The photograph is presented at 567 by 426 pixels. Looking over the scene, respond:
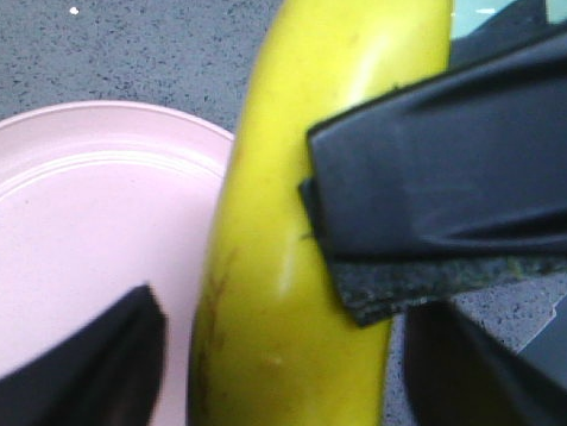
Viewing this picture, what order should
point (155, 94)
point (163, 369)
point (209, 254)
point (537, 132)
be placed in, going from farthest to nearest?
point (155, 94)
point (163, 369)
point (209, 254)
point (537, 132)

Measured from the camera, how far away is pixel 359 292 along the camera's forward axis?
9.8cm

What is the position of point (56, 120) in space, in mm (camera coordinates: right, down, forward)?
(-108, -44, 282)

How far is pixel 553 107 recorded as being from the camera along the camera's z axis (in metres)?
0.09

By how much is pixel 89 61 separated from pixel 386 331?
26.9 cm

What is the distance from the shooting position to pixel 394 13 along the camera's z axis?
0.10 meters

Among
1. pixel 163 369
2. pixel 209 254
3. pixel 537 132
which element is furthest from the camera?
pixel 163 369

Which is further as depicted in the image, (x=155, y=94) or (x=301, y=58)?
(x=155, y=94)

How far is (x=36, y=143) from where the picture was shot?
11.10 inches

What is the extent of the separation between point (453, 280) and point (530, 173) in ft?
0.07

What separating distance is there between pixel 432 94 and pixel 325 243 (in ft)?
0.10

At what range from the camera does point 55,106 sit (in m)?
0.28

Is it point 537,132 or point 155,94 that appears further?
point 155,94

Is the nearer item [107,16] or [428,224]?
[428,224]

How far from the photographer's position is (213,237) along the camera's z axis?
10.9 cm

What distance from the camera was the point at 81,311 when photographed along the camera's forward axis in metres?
0.26

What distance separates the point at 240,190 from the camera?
10.4 centimetres

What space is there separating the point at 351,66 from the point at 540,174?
0.03 metres

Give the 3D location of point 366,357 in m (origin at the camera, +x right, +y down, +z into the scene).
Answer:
(0.015, 0.027, 0.108)

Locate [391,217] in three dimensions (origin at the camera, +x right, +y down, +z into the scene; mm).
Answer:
(17, 1, 90)

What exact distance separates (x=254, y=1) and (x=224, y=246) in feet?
0.94

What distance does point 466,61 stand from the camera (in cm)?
9.5

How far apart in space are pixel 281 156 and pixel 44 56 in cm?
26.9
